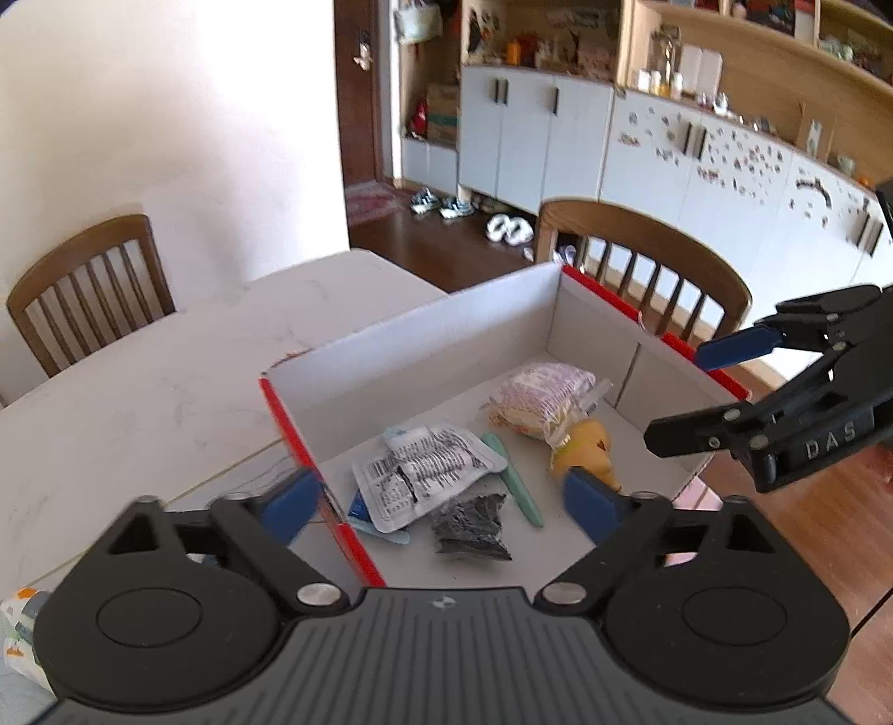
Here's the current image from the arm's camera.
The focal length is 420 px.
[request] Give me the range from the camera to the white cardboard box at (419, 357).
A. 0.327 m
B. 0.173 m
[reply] A
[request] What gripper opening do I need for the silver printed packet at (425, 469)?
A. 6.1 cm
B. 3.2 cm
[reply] A
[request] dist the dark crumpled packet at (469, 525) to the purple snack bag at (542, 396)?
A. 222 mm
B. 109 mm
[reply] B
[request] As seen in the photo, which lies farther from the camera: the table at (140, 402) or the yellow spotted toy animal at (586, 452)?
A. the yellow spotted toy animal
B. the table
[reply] B
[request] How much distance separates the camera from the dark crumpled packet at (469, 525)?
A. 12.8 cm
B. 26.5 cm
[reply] B
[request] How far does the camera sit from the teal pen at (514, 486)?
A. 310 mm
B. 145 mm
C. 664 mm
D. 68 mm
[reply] A
